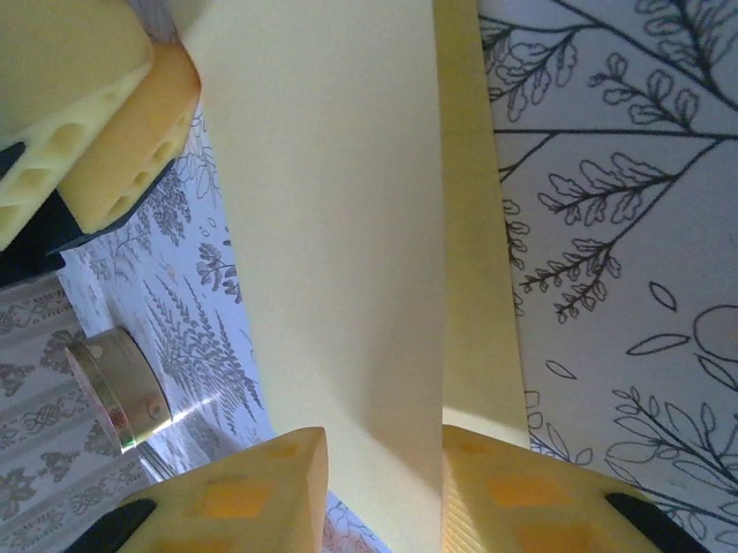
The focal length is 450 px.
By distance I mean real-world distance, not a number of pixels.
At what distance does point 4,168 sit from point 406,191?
0.256 feet

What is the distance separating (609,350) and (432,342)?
0.127 feet

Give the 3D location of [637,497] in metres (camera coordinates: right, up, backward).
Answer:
(0.037, -0.031, -0.062)

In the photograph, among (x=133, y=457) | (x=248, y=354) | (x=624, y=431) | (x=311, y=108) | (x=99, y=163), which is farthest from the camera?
(x=133, y=457)

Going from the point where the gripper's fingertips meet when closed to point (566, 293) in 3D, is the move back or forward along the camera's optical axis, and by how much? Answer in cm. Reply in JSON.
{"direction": "back", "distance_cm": 1.8}

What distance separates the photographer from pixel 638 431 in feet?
0.248

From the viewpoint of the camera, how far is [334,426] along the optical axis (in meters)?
0.154

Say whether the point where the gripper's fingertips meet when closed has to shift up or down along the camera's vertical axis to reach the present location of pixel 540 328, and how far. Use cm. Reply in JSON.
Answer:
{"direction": "up", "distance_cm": 2.6}

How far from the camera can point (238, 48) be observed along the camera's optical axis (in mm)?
113

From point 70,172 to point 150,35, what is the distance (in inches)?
2.07

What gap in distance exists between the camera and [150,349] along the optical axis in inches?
12.98

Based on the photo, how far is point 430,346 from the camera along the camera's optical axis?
0.104 m

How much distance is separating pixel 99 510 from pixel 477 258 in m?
0.794

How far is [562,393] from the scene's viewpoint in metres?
0.084

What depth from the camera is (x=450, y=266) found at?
91 mm

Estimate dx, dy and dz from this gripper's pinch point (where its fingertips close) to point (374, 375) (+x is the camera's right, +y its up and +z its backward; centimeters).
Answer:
(-0.1, 0.8, -3.1)

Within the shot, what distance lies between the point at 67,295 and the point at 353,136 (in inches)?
23.66

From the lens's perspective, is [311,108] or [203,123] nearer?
[311,108]

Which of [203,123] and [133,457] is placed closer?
[203,123]

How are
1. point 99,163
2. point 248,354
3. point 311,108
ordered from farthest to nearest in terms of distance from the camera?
1. point 248,354
2. point 99,163
3. point 311,108

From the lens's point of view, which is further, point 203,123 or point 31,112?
point 203,123

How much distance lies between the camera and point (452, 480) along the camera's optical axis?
6.9cm

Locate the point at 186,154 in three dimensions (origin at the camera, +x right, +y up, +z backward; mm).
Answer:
(-66, 43, -159)

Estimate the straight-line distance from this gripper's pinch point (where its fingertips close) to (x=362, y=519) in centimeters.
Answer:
9.1

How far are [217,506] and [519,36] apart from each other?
0.083 metres

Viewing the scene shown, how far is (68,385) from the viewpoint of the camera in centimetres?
62.4

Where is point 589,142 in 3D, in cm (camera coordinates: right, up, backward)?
(3.1, 1.9, -6.4)
